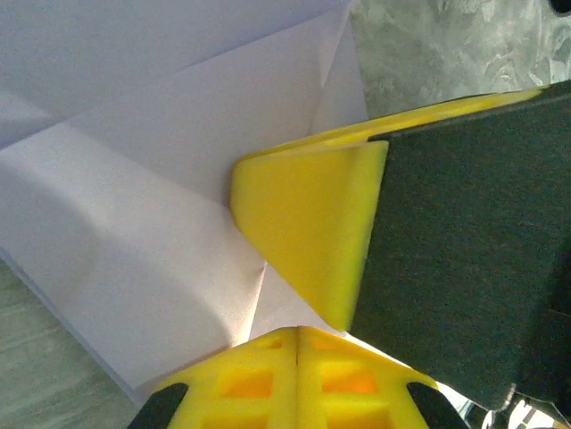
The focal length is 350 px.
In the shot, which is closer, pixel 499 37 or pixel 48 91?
pixel 48 91

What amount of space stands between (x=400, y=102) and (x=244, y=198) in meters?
0.073

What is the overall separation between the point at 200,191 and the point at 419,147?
49 mm

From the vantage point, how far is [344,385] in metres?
0.072

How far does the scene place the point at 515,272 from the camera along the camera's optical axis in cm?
5.6

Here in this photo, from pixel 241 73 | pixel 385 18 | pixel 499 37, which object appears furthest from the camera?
pixel 499 37

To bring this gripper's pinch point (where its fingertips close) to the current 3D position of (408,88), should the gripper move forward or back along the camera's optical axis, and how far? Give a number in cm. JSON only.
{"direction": "forward", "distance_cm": 3.0}

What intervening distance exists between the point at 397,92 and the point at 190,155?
78 millimetres

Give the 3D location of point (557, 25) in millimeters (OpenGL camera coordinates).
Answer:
(150, 106, -195)

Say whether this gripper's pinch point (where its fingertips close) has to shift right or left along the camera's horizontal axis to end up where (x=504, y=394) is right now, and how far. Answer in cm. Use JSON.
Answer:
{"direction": "right", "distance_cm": 3.7}

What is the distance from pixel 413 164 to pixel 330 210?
0.050 ft

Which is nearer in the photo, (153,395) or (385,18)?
(153,395)

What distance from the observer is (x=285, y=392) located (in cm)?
6.0

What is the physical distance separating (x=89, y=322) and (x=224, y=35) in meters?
0.067

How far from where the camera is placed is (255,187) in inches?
2.99

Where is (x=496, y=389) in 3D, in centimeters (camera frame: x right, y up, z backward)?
(3.7, -3.1, -6.2)

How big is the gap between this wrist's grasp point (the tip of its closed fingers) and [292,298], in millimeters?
19

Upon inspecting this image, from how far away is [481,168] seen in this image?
5.2cm

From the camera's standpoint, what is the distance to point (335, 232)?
60mm

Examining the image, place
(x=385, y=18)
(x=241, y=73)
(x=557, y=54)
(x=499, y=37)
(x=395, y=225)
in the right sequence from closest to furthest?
(x=395, y=225) < (x=241, y=73) < (x=385, y=18) < (x=499, y=37) < (x=557, y=54)

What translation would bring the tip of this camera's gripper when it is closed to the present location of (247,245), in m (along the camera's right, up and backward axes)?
(-0.013, 0.027, -0.001)

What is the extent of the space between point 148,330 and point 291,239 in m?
0.042

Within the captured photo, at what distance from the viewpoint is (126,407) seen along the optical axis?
0.082 meters

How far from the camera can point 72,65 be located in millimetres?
60

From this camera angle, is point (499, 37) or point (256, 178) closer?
point (256, 178)

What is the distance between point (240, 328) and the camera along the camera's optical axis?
99 millimetres

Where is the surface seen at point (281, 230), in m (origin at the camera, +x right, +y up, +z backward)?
(-0.002, -0.003, -0.071)
